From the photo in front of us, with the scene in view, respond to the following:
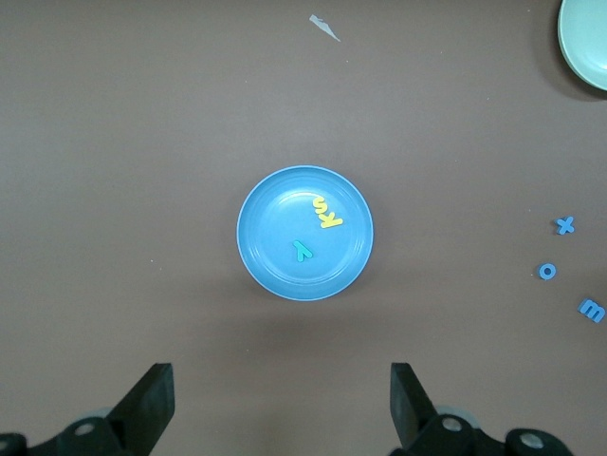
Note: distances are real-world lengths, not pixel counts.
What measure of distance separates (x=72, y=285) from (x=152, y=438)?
20.78 inches

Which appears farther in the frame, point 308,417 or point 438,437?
point 308,417

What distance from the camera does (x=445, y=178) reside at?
0.546 m

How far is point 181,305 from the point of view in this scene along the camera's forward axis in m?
0.564

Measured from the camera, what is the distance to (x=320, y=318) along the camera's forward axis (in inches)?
22.31

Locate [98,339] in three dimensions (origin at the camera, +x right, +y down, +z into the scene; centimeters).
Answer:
(-32.5, 16.8, 57.0)

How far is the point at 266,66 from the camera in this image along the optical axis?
528 millimetres

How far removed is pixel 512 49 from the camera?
0.526 metres

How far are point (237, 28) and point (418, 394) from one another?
1.791 ft

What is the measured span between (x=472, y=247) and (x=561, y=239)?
136 millimetres

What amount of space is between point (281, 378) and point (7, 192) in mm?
501

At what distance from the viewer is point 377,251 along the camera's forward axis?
55.7cm

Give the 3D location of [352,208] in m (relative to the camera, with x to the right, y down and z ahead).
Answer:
(0.067, -0.034, 0.536)

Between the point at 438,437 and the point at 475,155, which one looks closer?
the point at 438,437

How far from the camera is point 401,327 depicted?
56.8cm

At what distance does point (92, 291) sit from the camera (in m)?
0.561
